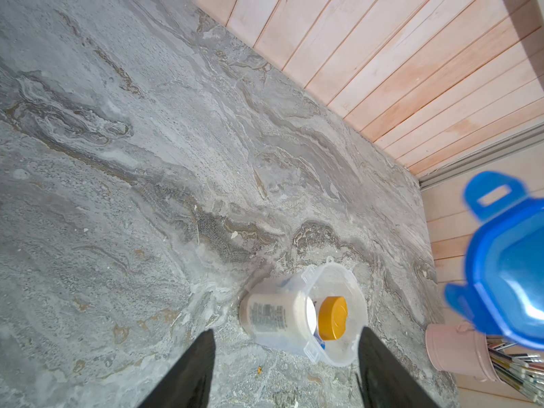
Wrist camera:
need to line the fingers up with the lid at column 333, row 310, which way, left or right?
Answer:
My answer: right.
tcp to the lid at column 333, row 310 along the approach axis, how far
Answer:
Still 8.1 cm.
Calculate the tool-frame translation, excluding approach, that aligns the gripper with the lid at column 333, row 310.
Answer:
Move the gripper 4.3 cm right and 8.0 cm down.
